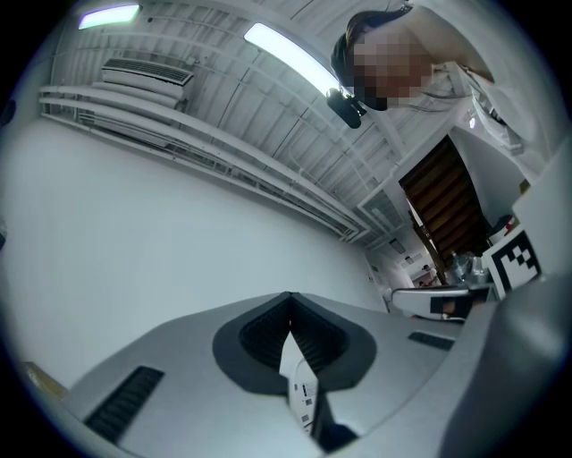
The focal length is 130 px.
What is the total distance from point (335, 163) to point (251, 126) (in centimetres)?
113.4

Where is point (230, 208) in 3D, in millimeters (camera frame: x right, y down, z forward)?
(-555, -191, 1246)

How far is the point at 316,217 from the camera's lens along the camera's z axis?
6.271ft

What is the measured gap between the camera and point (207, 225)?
3.242 ft

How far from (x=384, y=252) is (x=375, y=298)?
2244 mm

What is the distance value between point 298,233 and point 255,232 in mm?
628

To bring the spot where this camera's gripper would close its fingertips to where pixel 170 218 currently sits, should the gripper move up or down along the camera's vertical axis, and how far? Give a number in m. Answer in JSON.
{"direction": "up", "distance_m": 0.126}

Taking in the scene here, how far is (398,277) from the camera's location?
355.0 cm

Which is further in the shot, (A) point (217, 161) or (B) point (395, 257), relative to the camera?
(B) point (395, 257)

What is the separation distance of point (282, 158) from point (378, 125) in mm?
1280

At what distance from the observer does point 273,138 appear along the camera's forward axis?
1.365m

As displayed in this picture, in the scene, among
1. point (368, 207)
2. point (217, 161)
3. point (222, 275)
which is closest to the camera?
point (222, 275)

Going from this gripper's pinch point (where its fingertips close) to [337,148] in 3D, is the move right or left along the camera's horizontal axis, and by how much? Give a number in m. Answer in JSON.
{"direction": "right", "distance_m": 0.620}

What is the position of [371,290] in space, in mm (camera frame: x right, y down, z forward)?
(1400, 1032, 1932)

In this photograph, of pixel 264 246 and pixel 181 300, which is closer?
pixel 181 300

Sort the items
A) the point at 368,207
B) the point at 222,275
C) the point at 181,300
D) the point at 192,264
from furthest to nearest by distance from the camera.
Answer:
the point at 368,207
the point at 222,275
the point at 192,264
the point at 181,300

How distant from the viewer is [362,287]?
181.4 centimetres

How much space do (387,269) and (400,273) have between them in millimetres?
1939

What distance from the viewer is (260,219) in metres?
1.412

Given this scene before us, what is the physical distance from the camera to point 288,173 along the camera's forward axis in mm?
1365

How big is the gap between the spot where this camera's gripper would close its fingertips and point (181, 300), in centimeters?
84.0

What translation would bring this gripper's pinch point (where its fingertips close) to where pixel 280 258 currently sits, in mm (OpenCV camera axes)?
(-75, 223, 1133)

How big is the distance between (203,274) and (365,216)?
2644mm

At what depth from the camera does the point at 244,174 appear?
4.520 ft

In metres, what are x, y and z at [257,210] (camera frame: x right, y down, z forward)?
(-0.329, -0.199, 1.477)

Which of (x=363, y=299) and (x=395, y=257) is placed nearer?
(x=363, y=299)

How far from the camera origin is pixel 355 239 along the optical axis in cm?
238.5
